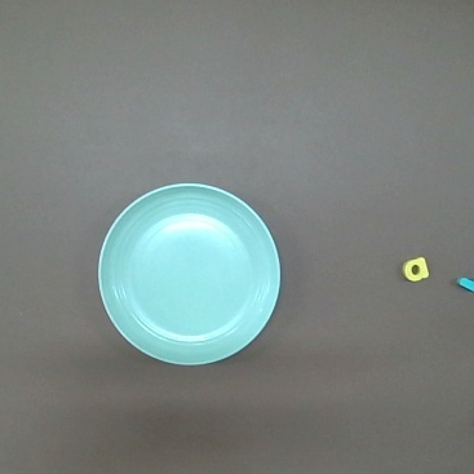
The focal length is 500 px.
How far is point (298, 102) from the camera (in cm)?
54.0
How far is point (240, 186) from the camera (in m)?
0.553
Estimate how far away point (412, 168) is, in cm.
54.8
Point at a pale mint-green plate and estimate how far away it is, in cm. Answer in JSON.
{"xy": [190, 267], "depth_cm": 55.8}
